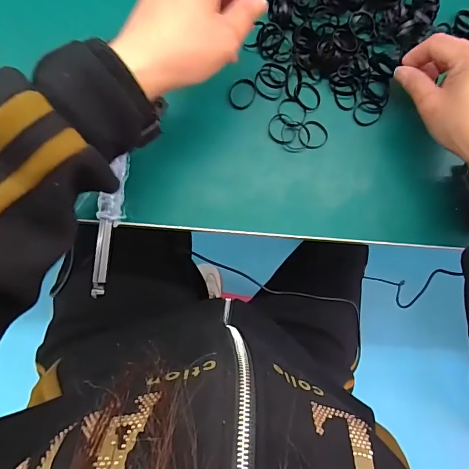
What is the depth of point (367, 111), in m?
0.370
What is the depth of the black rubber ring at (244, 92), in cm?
36.1
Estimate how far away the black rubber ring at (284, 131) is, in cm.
36.3
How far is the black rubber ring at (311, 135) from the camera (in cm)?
36.4
